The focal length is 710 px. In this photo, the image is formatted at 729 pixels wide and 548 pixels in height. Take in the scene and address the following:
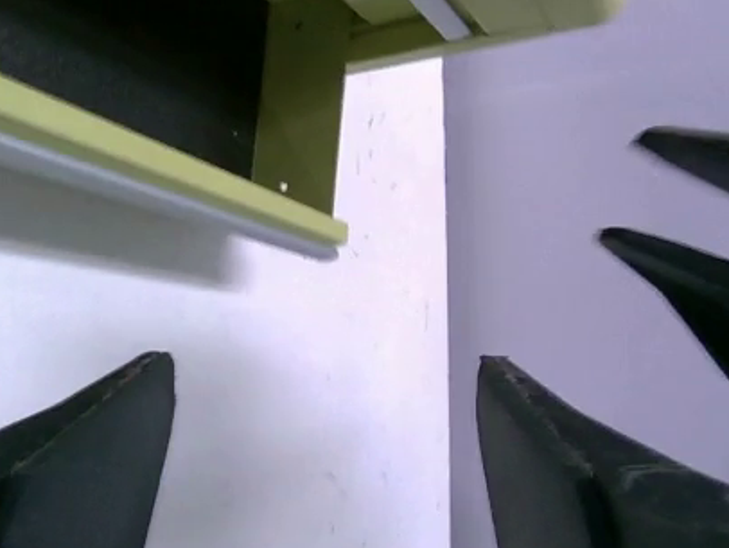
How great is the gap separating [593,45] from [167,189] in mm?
576

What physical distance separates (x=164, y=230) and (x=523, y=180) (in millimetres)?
464

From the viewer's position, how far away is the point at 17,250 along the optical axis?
0.27 meters

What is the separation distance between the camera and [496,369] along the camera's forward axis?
125mm

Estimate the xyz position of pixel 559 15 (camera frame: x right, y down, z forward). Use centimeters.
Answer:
(8.8, -11.7, 32.4)

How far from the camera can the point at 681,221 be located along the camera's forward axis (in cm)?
65.4

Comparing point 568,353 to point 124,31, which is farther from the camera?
point 568,353

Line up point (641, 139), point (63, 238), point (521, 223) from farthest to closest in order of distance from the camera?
point (521, 223) → point (63, 238) → point (641, 139)

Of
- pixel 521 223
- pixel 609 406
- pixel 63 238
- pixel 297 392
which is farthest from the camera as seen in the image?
pixel 521 223

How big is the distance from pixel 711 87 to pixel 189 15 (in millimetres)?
510

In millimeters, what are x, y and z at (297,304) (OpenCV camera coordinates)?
(-43, 20, 453)

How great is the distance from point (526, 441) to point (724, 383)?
0.61 metres

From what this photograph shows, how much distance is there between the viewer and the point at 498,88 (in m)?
0.74

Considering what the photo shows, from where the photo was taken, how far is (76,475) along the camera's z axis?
8.1cm

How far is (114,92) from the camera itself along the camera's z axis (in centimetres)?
30.3

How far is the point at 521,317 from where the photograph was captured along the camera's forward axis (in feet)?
2.34

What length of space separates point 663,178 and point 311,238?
0.45 metres

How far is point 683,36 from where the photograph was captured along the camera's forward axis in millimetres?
668

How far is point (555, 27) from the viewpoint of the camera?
0.34 metres

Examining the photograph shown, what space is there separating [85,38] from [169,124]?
0.06m

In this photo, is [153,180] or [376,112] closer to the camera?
[153,180]

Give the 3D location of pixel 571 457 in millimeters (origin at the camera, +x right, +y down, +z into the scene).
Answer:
(26, 23, 89)

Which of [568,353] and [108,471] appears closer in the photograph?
[108,471]
